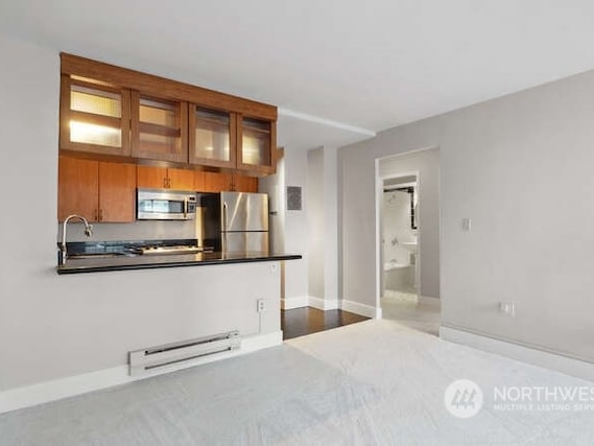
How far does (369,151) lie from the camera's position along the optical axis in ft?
15.1

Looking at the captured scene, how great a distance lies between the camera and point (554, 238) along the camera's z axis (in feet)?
9.28

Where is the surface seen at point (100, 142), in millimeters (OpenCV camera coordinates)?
(-1485, -610, 2691)

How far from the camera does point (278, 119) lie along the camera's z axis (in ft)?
12.1

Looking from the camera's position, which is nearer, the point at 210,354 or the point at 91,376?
the point at 91,376

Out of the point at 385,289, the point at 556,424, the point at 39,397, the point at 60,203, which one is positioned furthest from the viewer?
the point at 385,289

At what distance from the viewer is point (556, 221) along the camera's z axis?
2815 millimetres

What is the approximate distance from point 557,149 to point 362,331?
2548 mm

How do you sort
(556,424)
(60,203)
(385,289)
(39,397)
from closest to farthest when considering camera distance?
(556,424) < (39,397) < (60,203) < (385,289)

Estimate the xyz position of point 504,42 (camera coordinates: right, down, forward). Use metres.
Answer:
(1.37, -1.19, 2.26)

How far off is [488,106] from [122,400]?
154 inches

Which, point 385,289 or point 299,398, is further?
point 385,289

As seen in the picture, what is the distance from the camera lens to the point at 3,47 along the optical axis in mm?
2330

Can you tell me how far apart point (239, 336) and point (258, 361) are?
1.02 feet

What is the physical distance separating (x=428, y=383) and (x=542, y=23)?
98.0 inches

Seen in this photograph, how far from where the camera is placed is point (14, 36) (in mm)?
2322

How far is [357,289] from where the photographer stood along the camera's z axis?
4.79 m

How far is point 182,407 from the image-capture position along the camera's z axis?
2.29 metres

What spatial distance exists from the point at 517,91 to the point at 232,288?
10.3ft

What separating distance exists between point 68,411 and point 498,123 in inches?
160

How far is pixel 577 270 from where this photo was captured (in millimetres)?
2698

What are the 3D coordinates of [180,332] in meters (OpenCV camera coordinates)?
(-0.98, 0.92, 2.97)

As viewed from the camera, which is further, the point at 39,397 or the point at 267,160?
the point at 267,160
